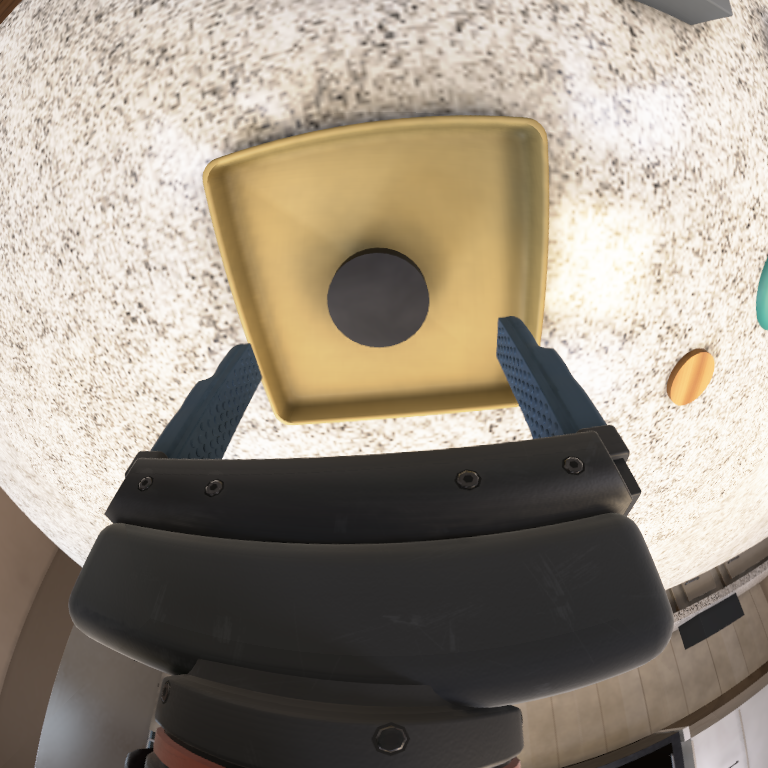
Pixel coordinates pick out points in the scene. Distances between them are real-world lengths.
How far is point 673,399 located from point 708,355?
60 millimetres

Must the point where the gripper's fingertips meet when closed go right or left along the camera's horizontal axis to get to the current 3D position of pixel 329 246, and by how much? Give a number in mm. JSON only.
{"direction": "left", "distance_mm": 30}

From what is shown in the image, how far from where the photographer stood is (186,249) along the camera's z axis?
0.210m

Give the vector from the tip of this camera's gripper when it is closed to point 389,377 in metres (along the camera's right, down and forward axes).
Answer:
(0.009, 0.011, 0.114)

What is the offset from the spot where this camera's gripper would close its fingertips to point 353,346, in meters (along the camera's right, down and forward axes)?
(-0.017, -0.011, 0.099)

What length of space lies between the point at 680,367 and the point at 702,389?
61mm

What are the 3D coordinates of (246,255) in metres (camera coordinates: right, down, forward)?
(-0.093, -0.087, 0.210)

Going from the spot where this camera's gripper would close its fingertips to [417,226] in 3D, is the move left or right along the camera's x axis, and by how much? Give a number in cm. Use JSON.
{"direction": "right", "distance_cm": 2.6}

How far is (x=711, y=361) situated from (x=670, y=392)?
0.061 m

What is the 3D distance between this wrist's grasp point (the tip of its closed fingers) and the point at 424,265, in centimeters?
9.3

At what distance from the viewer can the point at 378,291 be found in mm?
194

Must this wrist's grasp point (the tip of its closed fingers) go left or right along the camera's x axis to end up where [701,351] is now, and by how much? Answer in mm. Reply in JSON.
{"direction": "right", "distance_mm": 314}

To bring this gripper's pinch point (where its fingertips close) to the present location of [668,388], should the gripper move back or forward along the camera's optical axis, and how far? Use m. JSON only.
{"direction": "forward", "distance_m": 0.114}

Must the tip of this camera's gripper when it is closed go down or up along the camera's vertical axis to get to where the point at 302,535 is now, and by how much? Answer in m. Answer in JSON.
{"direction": "down", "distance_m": 0.041}

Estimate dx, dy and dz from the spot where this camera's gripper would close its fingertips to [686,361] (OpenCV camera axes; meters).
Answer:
(0.294, -0.006, 0.090)

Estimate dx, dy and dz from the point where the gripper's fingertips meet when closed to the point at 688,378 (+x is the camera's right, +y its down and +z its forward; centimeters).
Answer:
(31.0, 1.0, 10.1)

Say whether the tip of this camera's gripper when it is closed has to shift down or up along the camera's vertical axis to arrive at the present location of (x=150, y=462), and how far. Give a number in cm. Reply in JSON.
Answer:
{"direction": "down", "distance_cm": 3.5}

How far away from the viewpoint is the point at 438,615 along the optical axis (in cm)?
3.9

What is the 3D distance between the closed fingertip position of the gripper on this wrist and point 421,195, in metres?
0.109

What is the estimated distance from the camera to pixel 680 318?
8.91 inches
